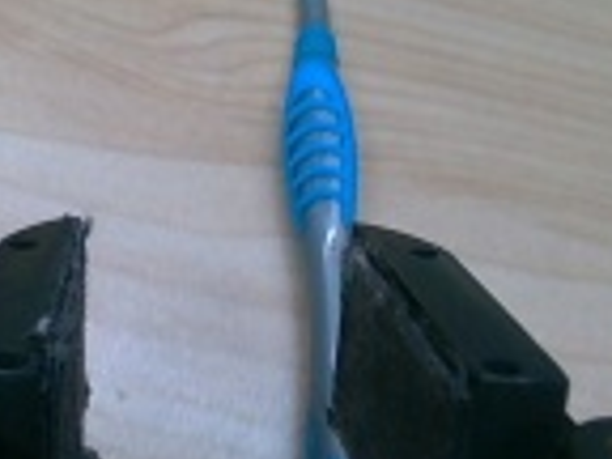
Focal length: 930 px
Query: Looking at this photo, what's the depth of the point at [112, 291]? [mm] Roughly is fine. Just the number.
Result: 157
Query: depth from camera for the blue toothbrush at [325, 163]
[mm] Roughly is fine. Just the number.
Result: 164
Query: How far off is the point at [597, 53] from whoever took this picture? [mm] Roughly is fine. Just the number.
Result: 206
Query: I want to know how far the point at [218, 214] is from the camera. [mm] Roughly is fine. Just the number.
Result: 169
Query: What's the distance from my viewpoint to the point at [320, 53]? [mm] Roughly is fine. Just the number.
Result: 182
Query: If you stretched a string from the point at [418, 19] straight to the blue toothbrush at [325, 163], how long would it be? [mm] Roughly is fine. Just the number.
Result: 56
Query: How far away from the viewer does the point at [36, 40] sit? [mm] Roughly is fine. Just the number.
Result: 187
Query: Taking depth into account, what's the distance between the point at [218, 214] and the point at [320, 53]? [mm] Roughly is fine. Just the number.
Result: 38
